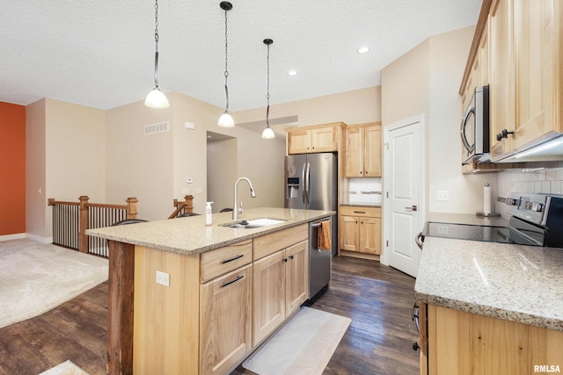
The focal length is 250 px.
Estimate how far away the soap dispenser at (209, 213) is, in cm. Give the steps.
Endpoints: (209, 201), (208, 226)
Actual size ≈ 19.9 cm
Apparent size = √((209 − 208)² + (226 − 201)²) = 25 px
Depth = focal length × actual size ÷ apparent size = 250 × 19.9 ÷ 25 = 199.0 cm
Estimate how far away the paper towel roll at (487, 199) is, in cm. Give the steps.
Endpoints: (487, 182), (487, 216)
Actual size ≈ 34.7 cm
Apparent size = 216 − 182 = 34 px
Depth = focal length × actual size ÷ apparent size = 250 × 34.7 ÷ 34 = 255.1 cm
